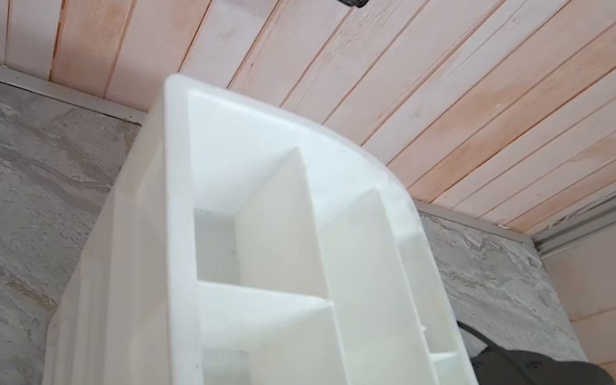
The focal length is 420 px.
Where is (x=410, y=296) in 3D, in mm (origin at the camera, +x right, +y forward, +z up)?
(43, 208, -45)

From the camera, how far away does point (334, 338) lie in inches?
6.95

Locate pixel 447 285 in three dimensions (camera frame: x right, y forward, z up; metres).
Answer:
(0.180, 0.645, -0.122)

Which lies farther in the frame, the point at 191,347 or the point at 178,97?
the point at 178,97

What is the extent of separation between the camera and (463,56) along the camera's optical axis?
55.4cm

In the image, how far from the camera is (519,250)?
819mm

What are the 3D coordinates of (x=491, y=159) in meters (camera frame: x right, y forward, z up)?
(0.255, 0.714, 0.044)

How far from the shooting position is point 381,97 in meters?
0.574

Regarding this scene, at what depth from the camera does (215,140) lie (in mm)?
183

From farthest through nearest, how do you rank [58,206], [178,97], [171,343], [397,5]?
1. [397,5]
2. [58,206]
3. [178,97]
4. [171,343]

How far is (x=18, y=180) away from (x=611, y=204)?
2.933ft

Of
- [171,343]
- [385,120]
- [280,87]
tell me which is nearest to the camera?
[171,343]

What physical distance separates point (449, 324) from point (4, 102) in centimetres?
41.6

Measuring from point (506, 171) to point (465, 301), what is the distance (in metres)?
0.210

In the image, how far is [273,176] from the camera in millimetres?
213

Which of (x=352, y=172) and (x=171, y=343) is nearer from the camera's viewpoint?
(x=171, y=343)

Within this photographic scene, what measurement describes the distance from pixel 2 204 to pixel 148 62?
219 millimetres

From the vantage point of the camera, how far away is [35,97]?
15.13 inches

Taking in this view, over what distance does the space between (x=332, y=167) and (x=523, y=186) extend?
0.646 metres

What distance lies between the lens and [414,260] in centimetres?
22.6

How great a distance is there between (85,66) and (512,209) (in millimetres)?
724

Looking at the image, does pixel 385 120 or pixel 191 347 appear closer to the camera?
pixel 191 347

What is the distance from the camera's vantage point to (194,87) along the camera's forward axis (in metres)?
0.159
